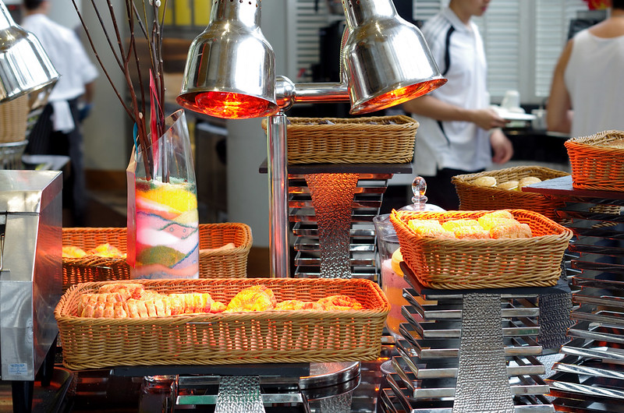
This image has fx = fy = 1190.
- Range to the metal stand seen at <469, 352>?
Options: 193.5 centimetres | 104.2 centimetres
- 193.5 centimetres
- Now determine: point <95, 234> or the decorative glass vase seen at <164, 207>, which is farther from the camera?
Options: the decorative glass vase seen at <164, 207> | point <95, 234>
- point <95, 234>
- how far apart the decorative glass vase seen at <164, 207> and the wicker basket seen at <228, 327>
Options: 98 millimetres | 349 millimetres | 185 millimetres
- 349 millimetres
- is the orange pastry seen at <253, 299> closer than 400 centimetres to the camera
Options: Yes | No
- Yes
